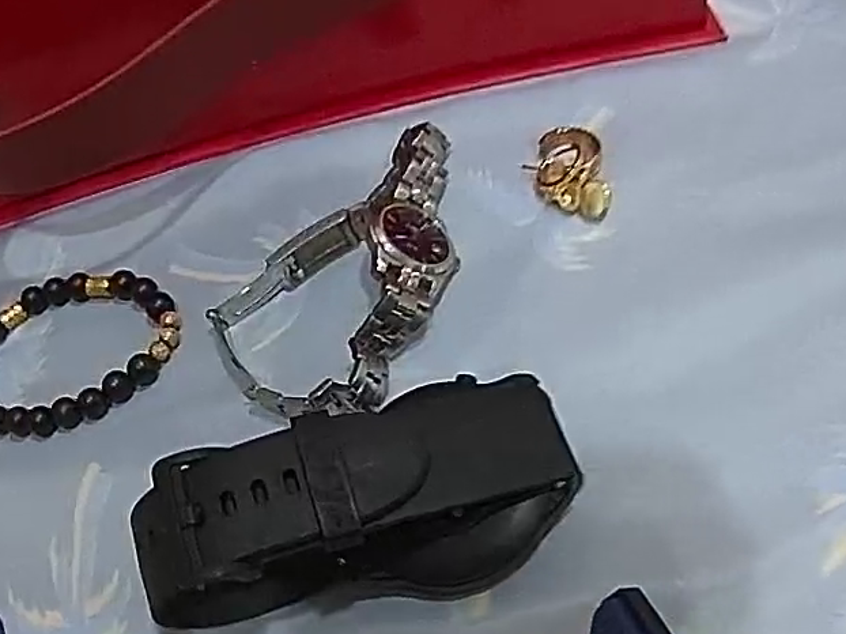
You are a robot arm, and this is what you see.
Lengthwise, the silver watch at 412,249 comes in at around 6.4 cm.
From where the picture was taken, the silver watch at 412,249 is about 20.0 cm away.
